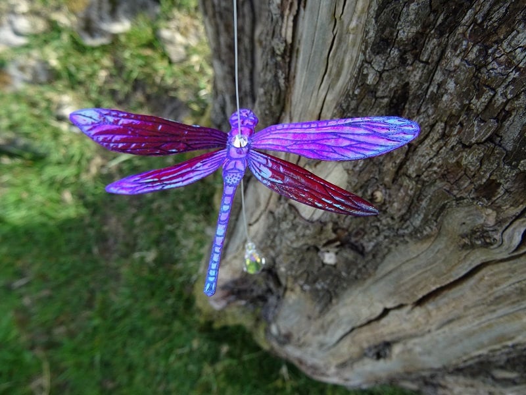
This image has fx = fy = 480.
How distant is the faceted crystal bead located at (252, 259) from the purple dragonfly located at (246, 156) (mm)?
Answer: About 58 millimetres.
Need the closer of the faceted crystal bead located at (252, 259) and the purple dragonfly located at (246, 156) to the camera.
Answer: The purple dragonfly.
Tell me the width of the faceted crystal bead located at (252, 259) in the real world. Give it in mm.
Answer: About 8 millimetres.
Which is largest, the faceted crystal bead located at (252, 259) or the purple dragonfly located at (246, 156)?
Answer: The purple dragonfly.
